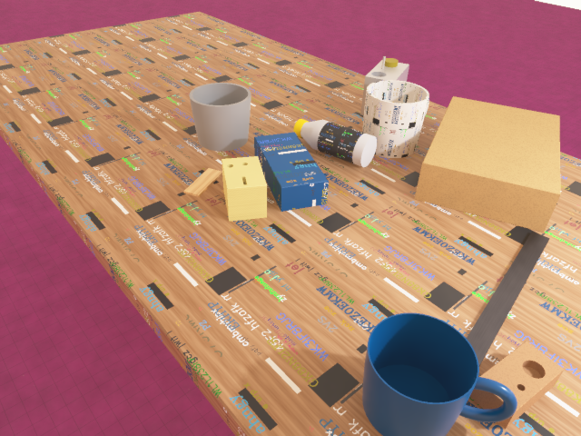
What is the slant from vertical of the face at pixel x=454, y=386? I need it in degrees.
5
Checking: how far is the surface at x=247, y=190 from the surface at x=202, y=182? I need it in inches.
4.6
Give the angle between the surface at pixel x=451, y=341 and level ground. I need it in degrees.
88
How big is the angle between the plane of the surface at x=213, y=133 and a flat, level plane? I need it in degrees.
84
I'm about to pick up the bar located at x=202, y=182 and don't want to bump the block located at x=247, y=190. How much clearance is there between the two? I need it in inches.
0.9
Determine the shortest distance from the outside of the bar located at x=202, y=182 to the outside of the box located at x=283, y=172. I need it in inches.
2.2
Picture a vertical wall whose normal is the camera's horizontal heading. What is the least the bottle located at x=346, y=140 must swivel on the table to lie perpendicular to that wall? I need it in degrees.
55
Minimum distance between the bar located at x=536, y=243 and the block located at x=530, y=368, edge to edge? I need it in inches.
0.2
